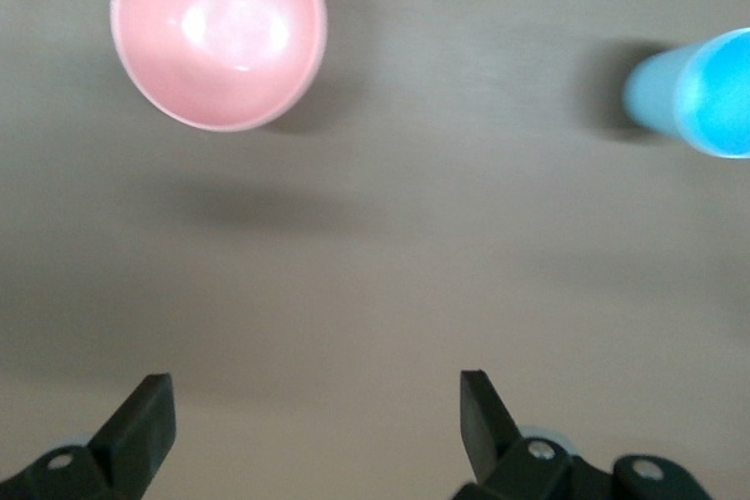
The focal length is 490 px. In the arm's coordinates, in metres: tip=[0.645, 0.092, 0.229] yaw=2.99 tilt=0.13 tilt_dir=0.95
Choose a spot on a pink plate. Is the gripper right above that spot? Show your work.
Pink plate: pixel (217, 6)
Going straight down, the gripper lands at: (351, 208)
Gap right in the image ~ -0.092 m
Gap up in the image ~ 0.152 m
Image right, in the arm's axes = (cos(yaw), sin(yaw)) = (cos(2.99), sin(2.99)) = (-0.989, 0.151)
Image up, in the arm's axes = (-sin(yaw), cos(yaw)) = (-0.151, -0.989)
Move = gap right * image right + gap up * image up = -0.092 * (-0.989, 0.151) + 0.152 * (-0.151, -0.989) = (0.068, -0.164) m
New position = tip + move = (0.645, 0.092) + (0.068, -0.164) = (0.713, -0.072) m
Length of the move = sqrt(0.068**2 + (-0.164)**2) = 0.178 m
Lined up (within 0.02 m)? 0.178 >= 0.02, so no
